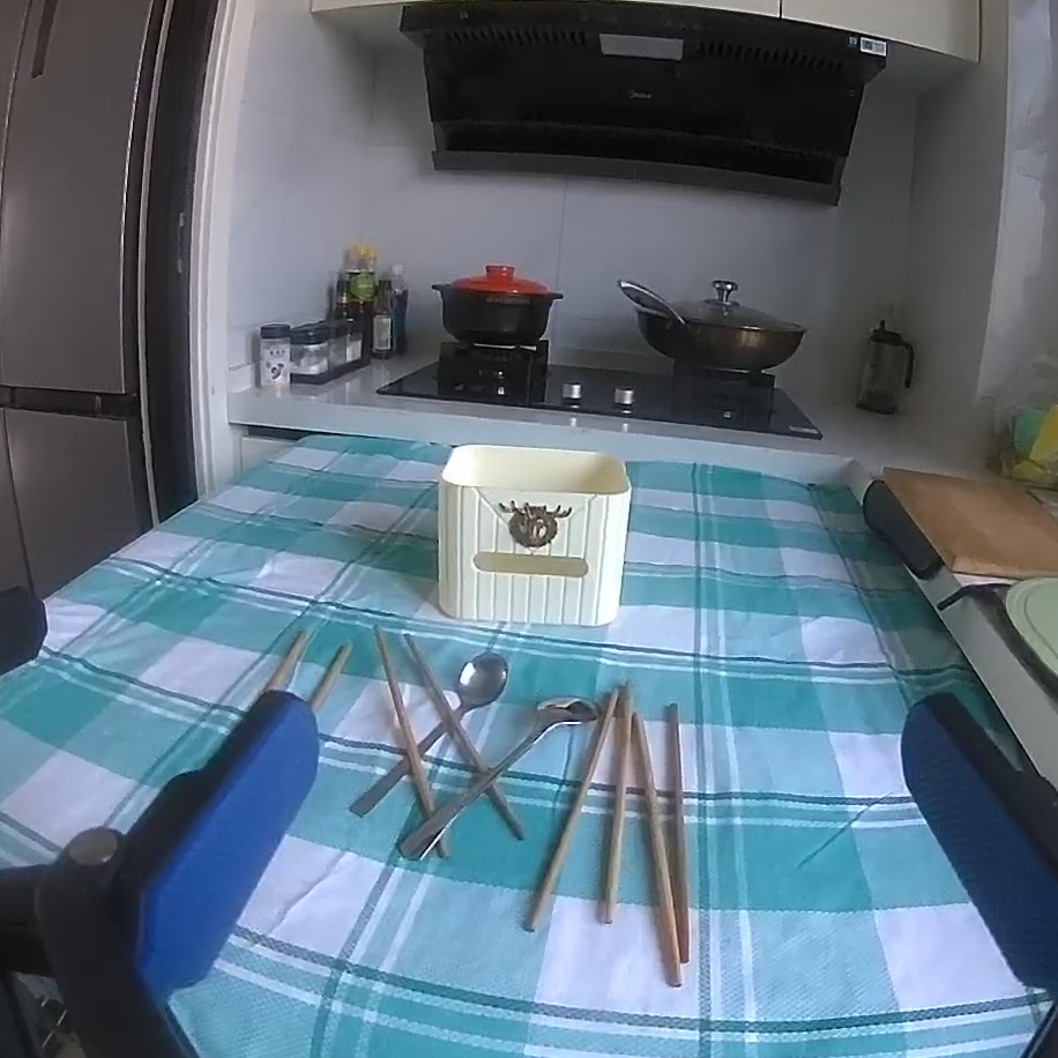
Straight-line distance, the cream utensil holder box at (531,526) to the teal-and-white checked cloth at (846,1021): 43.2cm.
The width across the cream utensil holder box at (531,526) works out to 15.6cm.
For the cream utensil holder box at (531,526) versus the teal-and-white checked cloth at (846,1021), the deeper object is the cream utensil holder box.
